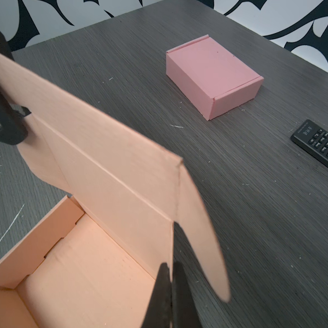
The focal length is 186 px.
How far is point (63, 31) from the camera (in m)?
0.550
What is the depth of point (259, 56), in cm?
41.7
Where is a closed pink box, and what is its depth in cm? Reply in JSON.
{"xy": [213, 75], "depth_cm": 31.7}
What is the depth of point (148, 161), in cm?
7.1
